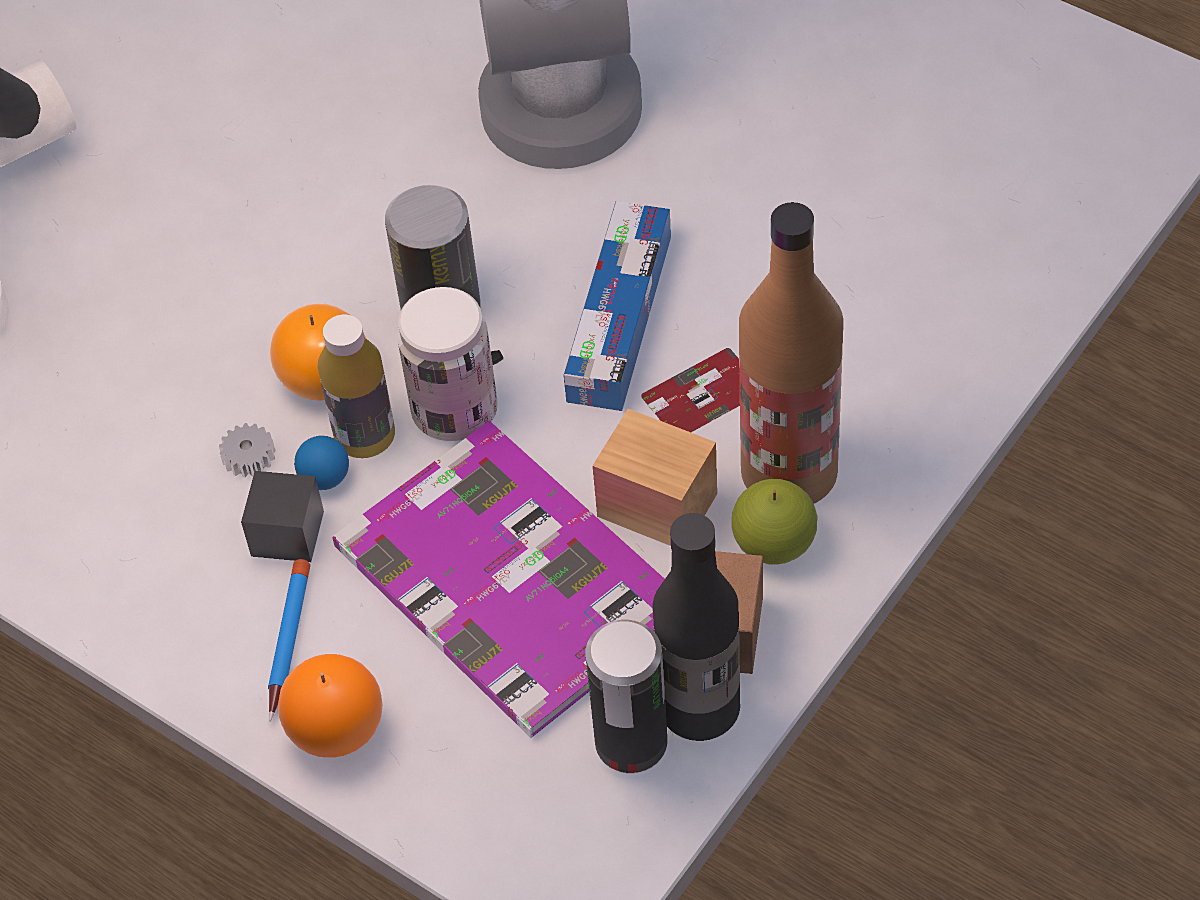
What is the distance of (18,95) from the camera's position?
214.3cm

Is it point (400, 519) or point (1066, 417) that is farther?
point (1066, 417)

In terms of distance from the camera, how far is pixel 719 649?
1.825m

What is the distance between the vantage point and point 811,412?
1.937m

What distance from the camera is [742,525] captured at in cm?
197.3

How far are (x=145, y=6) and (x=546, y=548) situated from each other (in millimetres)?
718

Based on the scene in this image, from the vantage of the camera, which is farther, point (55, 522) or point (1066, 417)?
point (1066, 417)

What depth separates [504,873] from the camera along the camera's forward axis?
73.49 inches

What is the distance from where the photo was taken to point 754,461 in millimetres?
2004

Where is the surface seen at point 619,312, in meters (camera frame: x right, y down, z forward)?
(0.016, -0.110, 2.109)

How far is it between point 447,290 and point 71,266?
381mm

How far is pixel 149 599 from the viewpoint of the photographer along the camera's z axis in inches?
79.43

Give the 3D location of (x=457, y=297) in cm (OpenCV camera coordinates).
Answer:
(-11.0, -11.7, 202.2)

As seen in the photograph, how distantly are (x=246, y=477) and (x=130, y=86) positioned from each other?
0.451 m

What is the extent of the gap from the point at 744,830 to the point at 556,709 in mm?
983

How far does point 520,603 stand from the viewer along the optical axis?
1.982m

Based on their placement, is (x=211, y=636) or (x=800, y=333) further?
(x=211, y=636)

